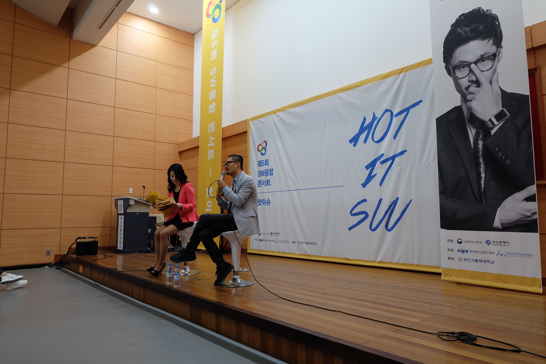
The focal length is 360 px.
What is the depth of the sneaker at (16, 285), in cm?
518.3
